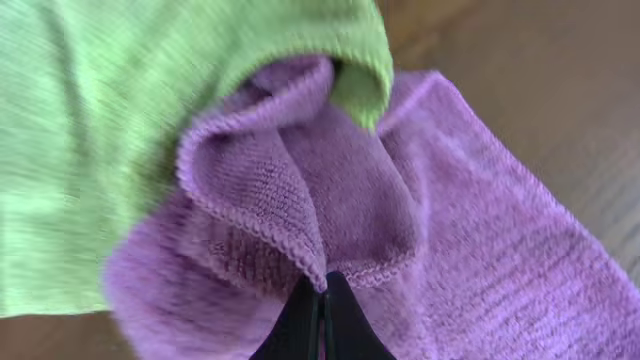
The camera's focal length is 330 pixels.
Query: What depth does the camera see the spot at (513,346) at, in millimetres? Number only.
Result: 134
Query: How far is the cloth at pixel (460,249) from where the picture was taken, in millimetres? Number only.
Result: 144
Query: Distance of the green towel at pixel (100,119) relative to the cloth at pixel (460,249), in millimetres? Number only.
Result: 177
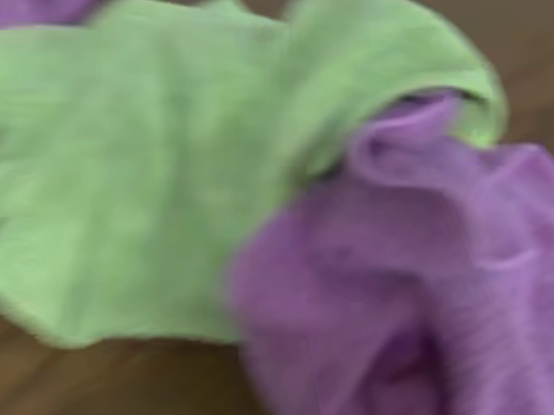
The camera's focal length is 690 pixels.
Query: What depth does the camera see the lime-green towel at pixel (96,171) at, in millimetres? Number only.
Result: 294
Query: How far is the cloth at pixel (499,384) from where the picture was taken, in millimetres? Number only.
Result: 248
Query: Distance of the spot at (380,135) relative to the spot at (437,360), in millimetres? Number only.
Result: 89
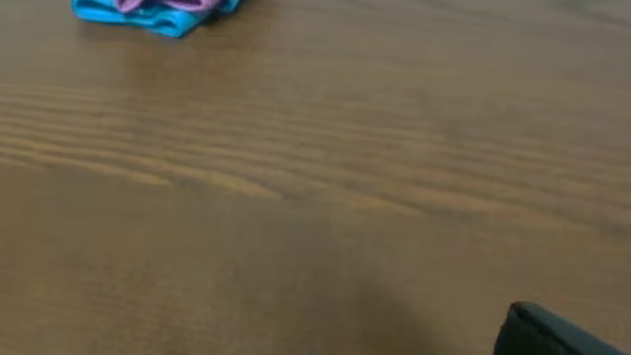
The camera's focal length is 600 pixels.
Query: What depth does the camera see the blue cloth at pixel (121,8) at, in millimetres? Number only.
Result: 429
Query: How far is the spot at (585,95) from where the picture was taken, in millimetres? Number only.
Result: 424
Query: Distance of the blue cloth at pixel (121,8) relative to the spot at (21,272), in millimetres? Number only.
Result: 228
